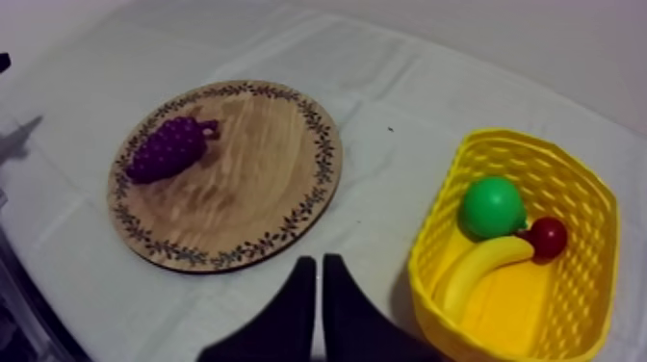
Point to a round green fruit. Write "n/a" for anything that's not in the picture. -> (493, 206)
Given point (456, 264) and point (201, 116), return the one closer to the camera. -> Pretty sure it's point (456, 264).
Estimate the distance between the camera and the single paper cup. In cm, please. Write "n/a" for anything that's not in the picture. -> n/a
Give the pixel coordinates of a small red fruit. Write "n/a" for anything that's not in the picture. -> (549, 236)
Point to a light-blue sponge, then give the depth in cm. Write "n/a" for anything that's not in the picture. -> n/a
